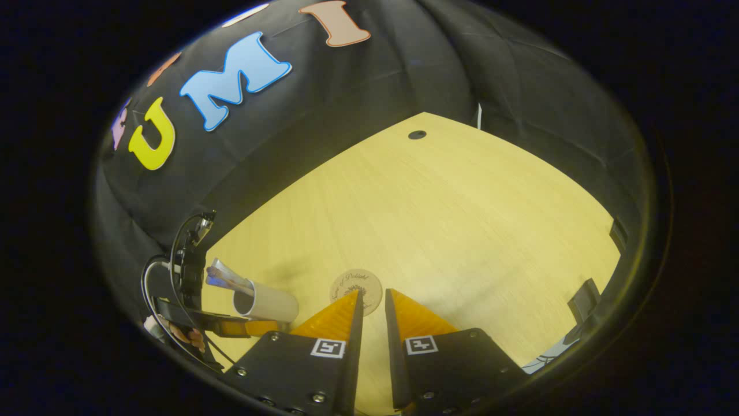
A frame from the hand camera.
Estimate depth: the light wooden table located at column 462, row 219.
Close to 11.2 in.

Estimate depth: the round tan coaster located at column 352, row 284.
Close to 11.7 in.

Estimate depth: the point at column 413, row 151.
Close to 17.9 in.

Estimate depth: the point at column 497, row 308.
Close to 7.2 in.

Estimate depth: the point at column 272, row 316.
Close to 9.7 in.

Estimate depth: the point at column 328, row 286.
Close to 12.3 in.

